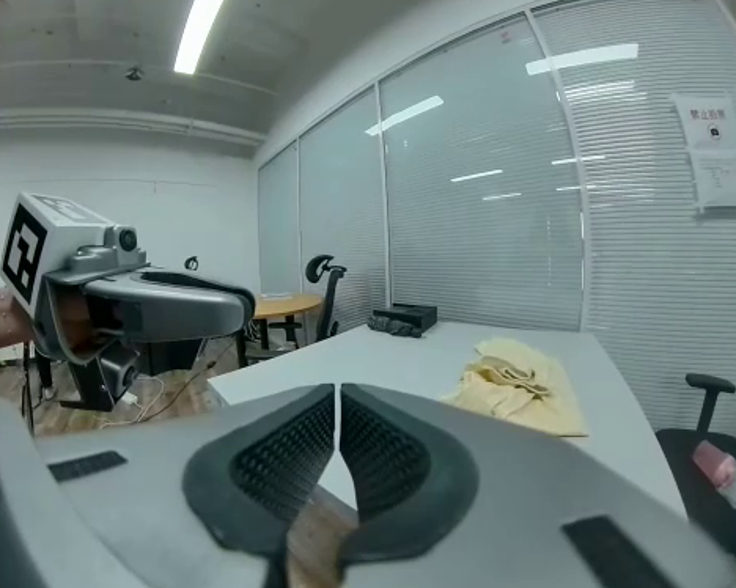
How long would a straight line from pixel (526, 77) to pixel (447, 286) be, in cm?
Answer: 115.1 cm
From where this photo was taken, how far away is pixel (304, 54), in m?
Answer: 1.743 m
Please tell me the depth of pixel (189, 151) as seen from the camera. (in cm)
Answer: 213.5 cm
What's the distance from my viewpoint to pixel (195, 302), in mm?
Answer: 111 mm
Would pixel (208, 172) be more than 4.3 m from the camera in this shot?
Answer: no
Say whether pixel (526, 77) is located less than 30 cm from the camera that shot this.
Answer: no
